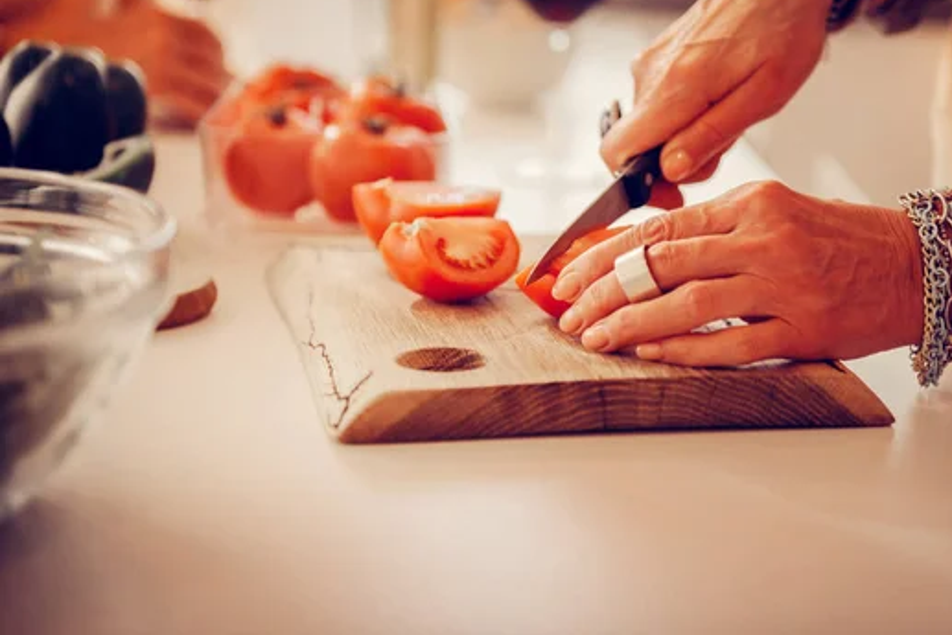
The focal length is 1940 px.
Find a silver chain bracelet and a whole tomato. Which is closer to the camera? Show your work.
Silver chain bracelet: at (938, 284), depth ≈ 84.4 cm
Whole tomato: at (367, 161), depth ≈ 105.1 cm
Comparison: 84.4 < 105.1
Closer: silver chain bracelet
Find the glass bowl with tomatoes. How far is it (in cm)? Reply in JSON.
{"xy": [313, 148], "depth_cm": 107.5}
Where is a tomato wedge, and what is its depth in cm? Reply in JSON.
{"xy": [417, 203], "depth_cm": 95.4}
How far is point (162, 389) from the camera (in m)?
0.825
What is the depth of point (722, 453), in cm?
79.8
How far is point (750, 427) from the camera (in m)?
0.822
